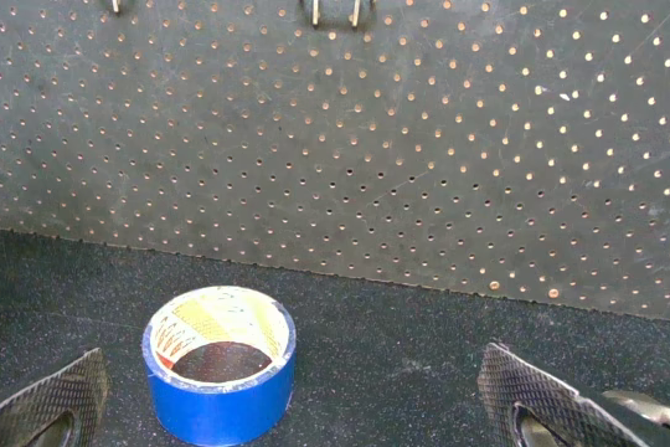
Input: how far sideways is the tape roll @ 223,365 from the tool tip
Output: 51 mm left
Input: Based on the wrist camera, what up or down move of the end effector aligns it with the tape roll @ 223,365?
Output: 140 mm down
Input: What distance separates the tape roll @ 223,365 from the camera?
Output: 277 mm
